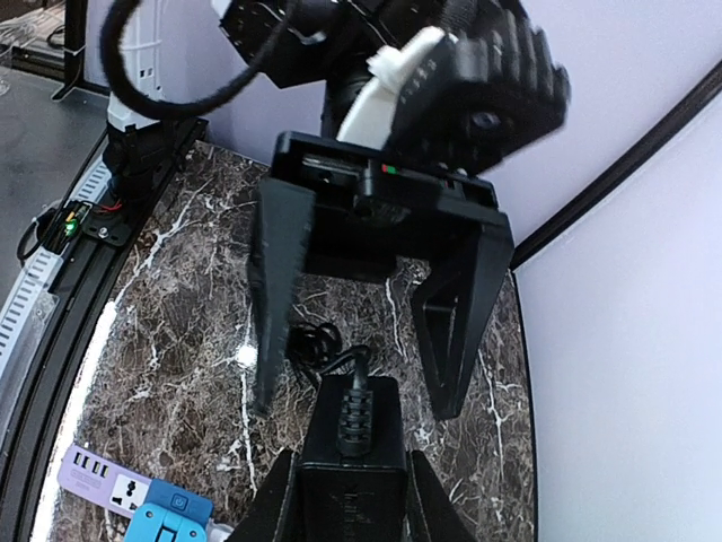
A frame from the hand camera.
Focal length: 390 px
**Question:** Is the camera more than 6.4 centimetres away from the spot at (x=381, y=71)? Return a boolean.
**Answer:** true

**Question:** If I'm looking through this camera, how far away is the spot at (x=130, y=515)? Report lengths in cm. Tell me briefly.
**Answer:** Its depth is about 28.7 centimetres.

**Question:** Distance, the spot at (x=628, y=333) to the spot at (x=549, y=212)? Report lengths in cm. Tell me briefly.
**Answer:** The distance is about 32.8 centimetres.

